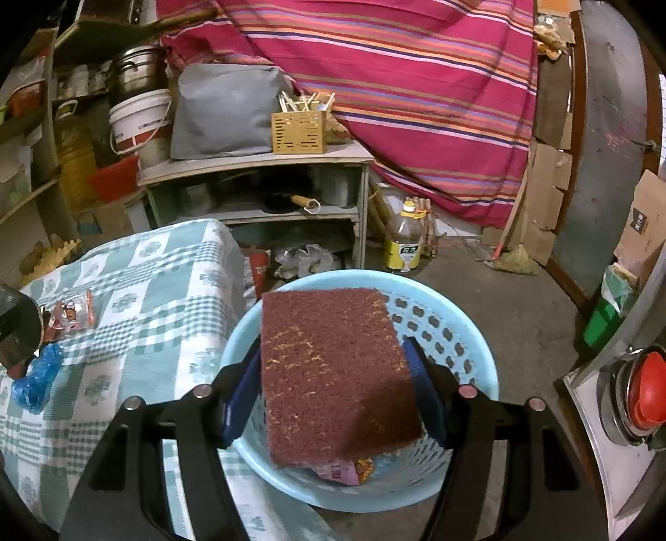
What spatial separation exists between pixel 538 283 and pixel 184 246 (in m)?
1.56

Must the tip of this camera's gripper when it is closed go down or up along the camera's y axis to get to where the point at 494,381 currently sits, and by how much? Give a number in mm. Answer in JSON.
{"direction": "down", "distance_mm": 60}

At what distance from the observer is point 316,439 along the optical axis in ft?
0.25

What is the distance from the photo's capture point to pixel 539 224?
1134 millimetres

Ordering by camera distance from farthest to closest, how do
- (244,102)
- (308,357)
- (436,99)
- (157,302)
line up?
(436,99) → (244,102) → (157,302) → (308,357)

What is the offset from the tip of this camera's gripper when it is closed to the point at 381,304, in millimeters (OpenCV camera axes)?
(24, -20, 1)

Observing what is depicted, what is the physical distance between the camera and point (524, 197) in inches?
43.83

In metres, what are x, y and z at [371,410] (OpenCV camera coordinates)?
(0.014, 0.052, 0.085)

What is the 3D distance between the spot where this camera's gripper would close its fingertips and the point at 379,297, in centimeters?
3.3

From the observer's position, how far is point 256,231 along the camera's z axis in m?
1.02

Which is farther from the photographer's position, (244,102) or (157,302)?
(244,102)

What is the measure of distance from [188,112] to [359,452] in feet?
3.28

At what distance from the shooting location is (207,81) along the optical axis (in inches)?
23.28

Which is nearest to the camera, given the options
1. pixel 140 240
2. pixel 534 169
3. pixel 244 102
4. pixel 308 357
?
pixel 308 357

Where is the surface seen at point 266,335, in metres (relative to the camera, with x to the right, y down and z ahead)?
(-0.030, 0.027, 0.107)

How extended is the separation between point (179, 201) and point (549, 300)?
1778 millimetres

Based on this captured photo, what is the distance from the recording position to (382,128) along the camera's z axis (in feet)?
3.05

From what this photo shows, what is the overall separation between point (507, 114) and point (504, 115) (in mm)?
24

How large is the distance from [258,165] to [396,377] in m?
0.71

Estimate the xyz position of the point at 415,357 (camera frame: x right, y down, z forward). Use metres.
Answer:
(0.034, 0.035, 0.099)

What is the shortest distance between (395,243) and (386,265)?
0.12 m

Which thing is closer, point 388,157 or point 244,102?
point 244,102

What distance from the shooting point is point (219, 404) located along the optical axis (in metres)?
0.07

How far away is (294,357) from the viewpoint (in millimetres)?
100

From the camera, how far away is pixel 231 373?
0.274 feet

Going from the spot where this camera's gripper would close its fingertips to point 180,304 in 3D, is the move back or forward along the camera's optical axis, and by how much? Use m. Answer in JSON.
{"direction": "forward", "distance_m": 0.155}

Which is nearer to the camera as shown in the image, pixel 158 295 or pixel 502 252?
pixel 158 295
